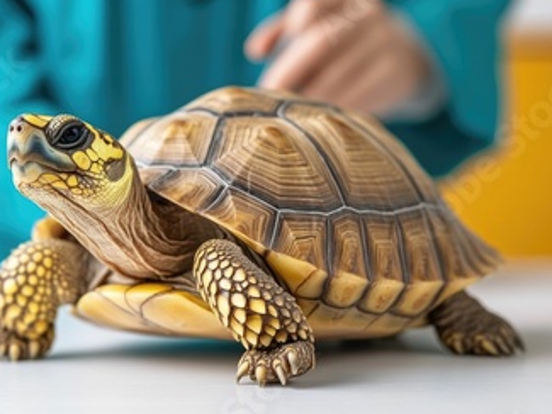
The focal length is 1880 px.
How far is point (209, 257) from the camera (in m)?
0.841
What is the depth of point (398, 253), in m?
0.886
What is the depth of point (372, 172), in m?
0.911
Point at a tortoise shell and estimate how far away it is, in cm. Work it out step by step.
Pixel: (301, 216)
Endpoints: (145, 182), (498, 257)
Size in the image = sqrt((498 - 145)^2 + (257 - 182)^2) = 361 px
Real size ≈ 17.0 cm
Depth = focal length * real size / size in the image = 1880 * 17.0 / 361 = 88.5 cm
